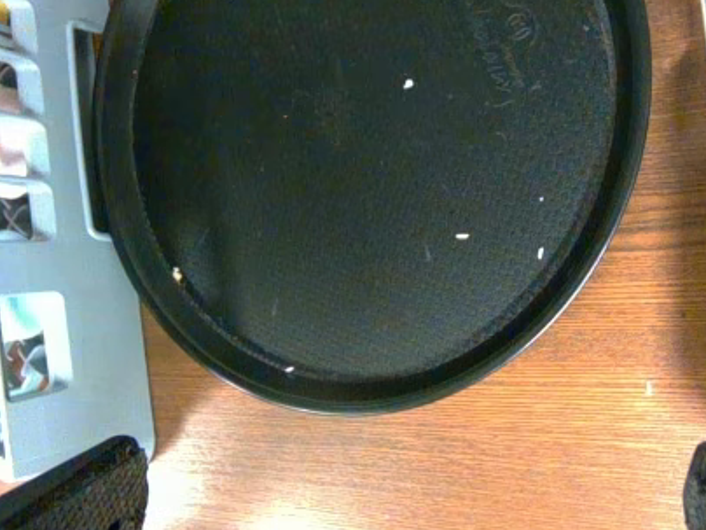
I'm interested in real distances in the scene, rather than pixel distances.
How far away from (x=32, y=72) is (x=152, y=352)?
0.21 m

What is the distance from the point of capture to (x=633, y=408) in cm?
28.6

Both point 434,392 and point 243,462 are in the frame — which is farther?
point 243,462

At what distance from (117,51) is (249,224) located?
157mm

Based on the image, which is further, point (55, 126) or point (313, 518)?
point (55, 126)

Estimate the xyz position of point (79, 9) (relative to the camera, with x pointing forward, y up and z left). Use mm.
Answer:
(429, 185, 196)

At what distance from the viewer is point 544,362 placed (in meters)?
0.31

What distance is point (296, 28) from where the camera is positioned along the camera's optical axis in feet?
1.20

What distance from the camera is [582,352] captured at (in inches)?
11.68

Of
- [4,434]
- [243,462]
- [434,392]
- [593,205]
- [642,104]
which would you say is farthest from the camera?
[243,462]

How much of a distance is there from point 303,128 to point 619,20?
194 mm

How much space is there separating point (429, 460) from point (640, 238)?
0.583ft

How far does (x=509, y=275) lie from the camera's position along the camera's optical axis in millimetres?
310

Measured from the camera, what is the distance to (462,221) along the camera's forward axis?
32.1cm

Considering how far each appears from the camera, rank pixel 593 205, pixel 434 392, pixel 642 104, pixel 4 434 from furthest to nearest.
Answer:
1. pixel 4 434
2. pixel 434 392
3. pixel 593 205
4. pixel 642 104

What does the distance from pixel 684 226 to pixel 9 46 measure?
0.43 metres

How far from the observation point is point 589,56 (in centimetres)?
28.5

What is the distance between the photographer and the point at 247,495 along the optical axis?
0.40m

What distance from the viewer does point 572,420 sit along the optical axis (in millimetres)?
301

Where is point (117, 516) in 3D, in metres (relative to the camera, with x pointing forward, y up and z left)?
(0.091, -0.039, 0.036)

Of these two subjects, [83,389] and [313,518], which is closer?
[313,518]

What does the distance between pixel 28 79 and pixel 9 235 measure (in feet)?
0.34

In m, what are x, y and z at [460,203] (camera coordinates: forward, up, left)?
(0.321, 0.035, -0.062)
